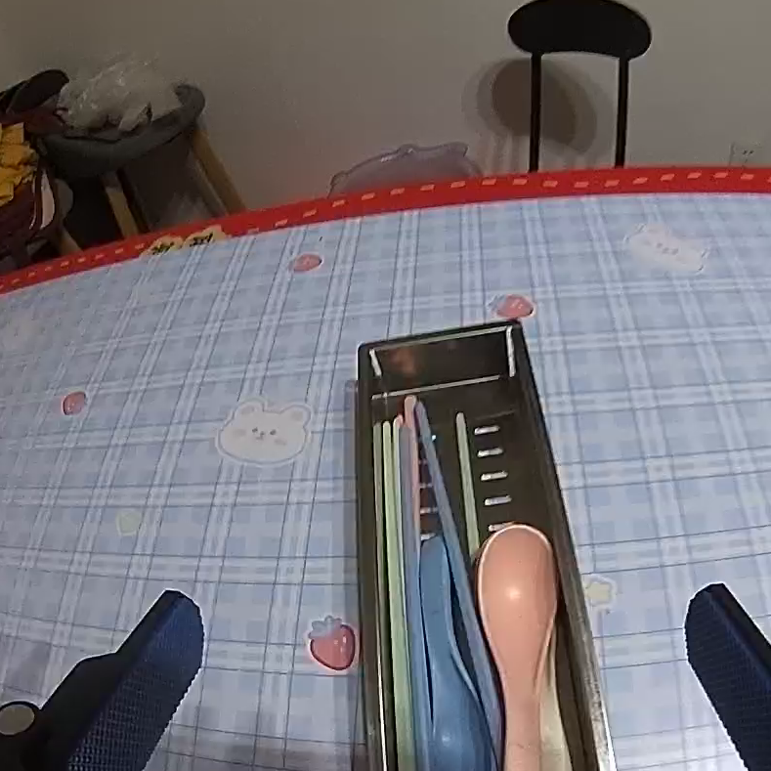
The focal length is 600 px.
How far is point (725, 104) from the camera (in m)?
1.107
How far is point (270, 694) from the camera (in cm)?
27.7
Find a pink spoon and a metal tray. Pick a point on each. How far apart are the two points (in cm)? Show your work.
Pink spoon: pixel (517, 579), depth: about 26.1 cm
Metal tray: pixel (473, 372), depth: about 37.7 cm
Offset in the image plane: about 10.2 cm
Depth offset = 37.7 - 26.1 = 11.6 cm
Total distance = sqrt(offset in the image plane^2 + depth offset^2) = sqrt(10.2^2 + 11.6^2) = 15.4 cm
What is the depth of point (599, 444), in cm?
34.0
